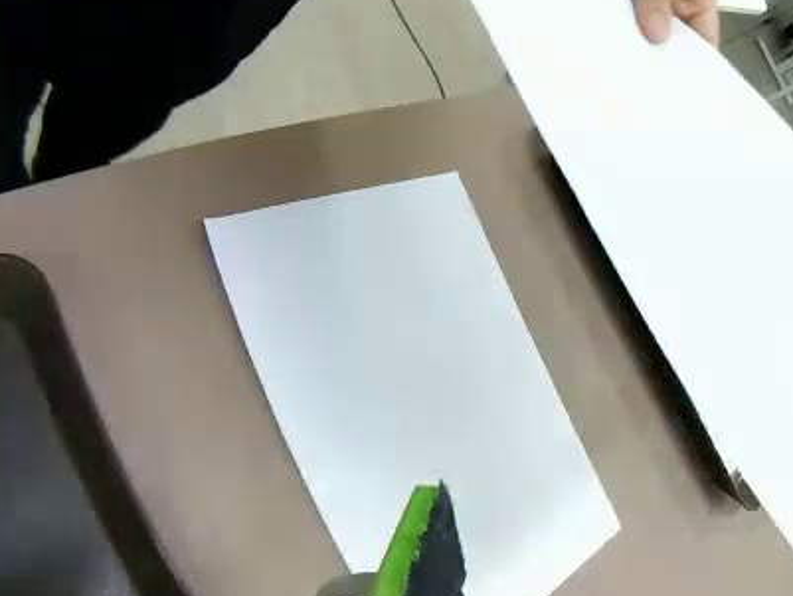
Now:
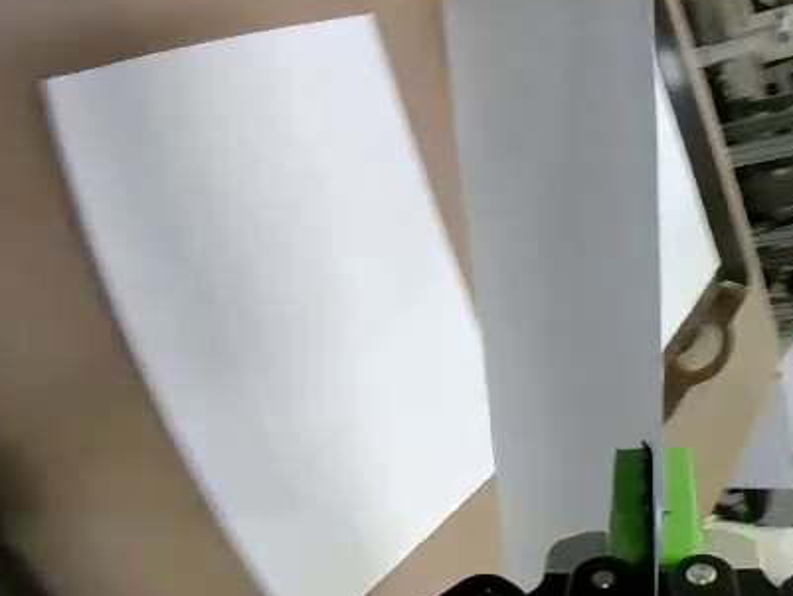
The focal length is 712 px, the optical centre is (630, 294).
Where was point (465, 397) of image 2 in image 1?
[566, 479]
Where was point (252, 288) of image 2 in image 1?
[378, 384]
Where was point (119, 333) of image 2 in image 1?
[271, 413]
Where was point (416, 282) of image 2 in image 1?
[515, 383]
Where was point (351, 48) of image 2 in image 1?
[443, 200]
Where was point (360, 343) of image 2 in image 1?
[471, 431]
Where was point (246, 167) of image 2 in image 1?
[367, 291]
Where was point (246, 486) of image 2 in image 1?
[377, 540]
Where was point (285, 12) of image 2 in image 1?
[386, 174]
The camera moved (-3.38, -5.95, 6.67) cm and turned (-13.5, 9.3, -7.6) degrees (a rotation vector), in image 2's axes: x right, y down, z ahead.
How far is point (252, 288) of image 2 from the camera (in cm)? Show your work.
Same point in image 1: (378, 384)
Lens distortion: too large to triangulate
Depth by eye ≈ 30.3 cm
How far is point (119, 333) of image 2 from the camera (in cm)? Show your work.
Same point in image 1: (271, 413)
Lens distortion: too large to triangulate
Depth by eye ≈ 24.2 cm
